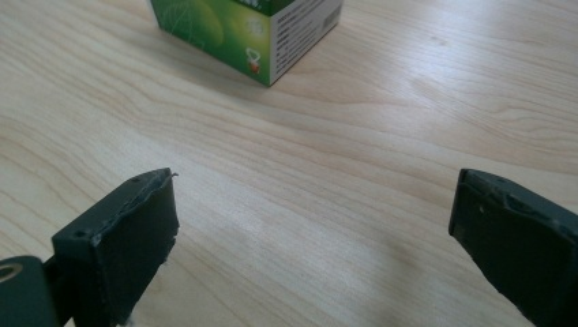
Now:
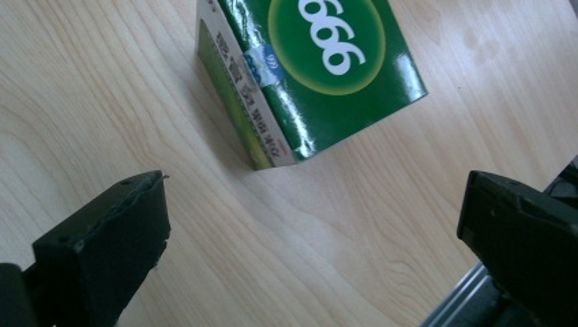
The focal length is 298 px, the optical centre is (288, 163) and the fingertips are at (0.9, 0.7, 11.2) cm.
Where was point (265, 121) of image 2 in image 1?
out of view
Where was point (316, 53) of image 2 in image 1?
out of view
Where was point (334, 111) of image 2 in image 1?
out of view
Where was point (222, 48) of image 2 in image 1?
out of view
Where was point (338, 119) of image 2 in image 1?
out of view
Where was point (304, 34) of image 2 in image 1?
out of view
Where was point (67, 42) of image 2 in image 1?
[30, 63]
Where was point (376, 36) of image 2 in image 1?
out of view
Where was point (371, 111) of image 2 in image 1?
out of view
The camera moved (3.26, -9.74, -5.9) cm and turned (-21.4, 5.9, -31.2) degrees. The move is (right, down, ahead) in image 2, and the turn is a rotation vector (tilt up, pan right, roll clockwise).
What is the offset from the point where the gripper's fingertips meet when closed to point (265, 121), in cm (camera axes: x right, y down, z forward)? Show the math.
In image 1: out of view, so can't triangulate
Depth ≈ 12.6 cm
Right of the camera = (x − centre x) × depth ÷ focal length = (265 − 288) × 12.6 ÷ 298 = -1.0 cm
Down from the camera = (y − centre y) × depth ÷ focal length = (121 − 163) × 12.6 ÷ 298 = -1.8 cm
Offset = (right, down, depth) − fingertips = (-1.0, -1.8, 12.6) − (0.9, 0.7, 11.2) = (-1.9, -2.5, 1.4) cm
Is that point where the fingertips would close? no
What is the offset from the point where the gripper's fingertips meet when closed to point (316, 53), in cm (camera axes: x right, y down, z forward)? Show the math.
In image 1: out of view, so can't triangulate
Depth ≈ 12.0 cm
Right of the camera = (x − centre x) × depth ÷ focal length = (316 − 288) × 12.0 ÷ 298 = 1.1 cm
Down from the camera = (y − centre y) × depth ÷ focal length = (53 − 163) × 12.0 ÷ 298 = -4.4 cm
Offset = (right, down, depth) − fingertips = (1.1, -4.4, 12.0) − (0.9, 0.7, 11.2) = (0.2, -5.1, 0.8) cm
Is that point where the fingertips would close? no
